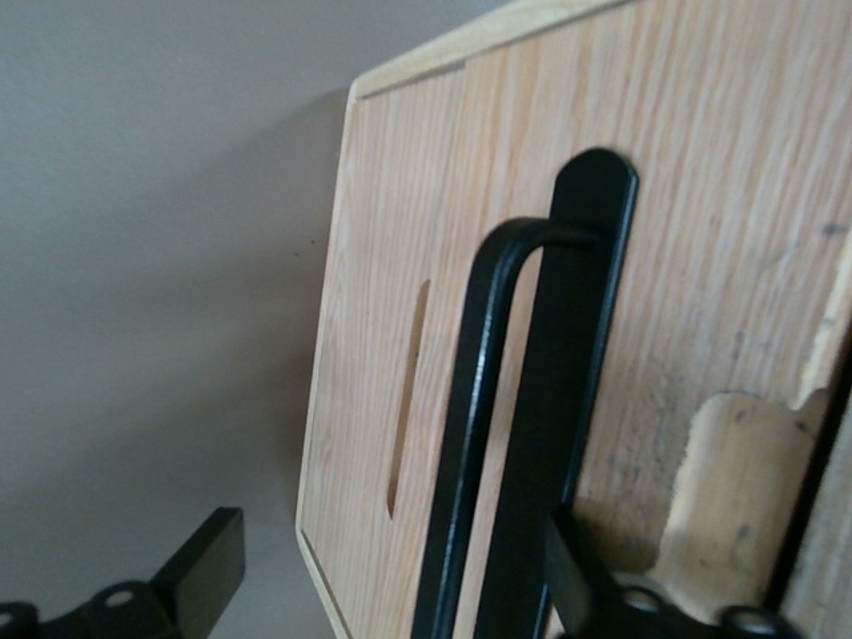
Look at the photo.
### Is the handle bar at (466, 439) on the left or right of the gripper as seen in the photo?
right

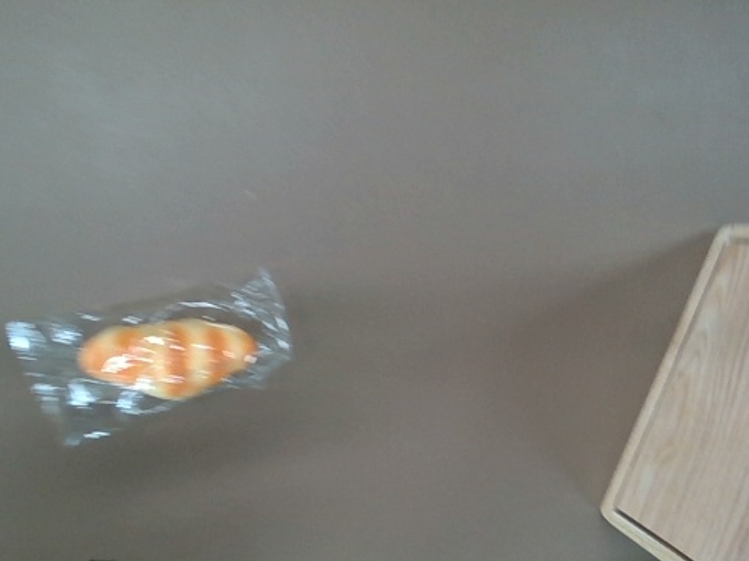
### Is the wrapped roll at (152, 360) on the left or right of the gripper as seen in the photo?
left

